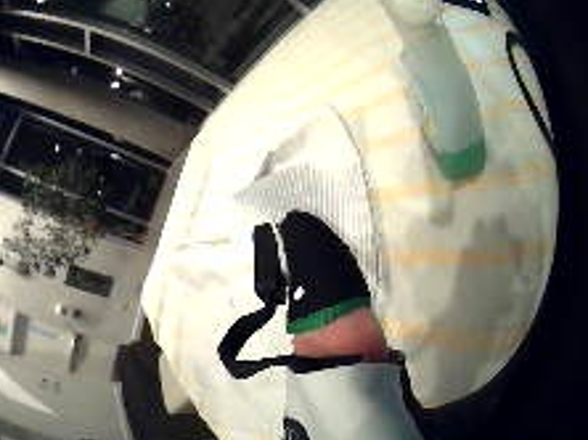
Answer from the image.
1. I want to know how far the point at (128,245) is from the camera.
About 2243 millimeters.
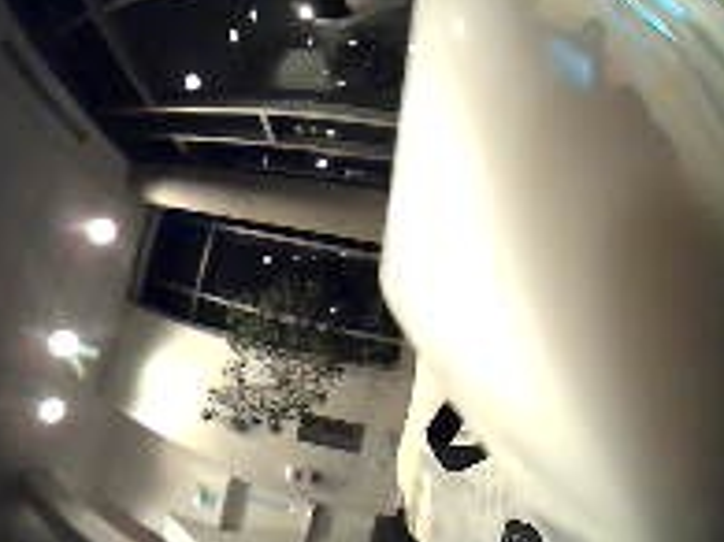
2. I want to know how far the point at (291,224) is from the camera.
About 2832 millimeters.
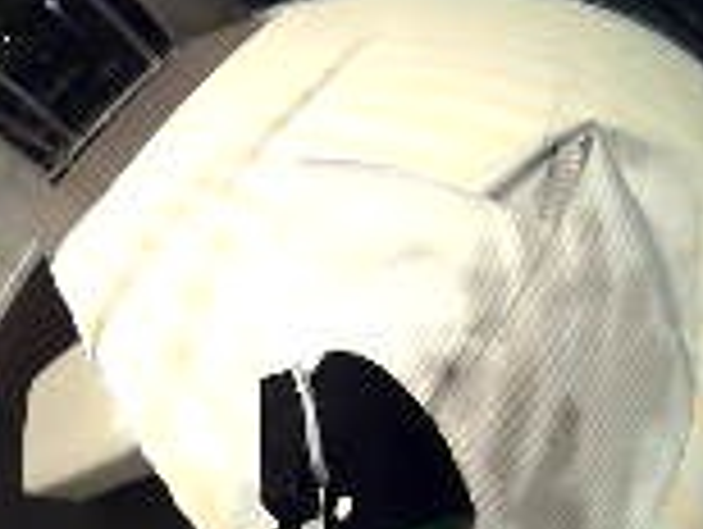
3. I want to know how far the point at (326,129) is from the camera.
About 470 millimeters.
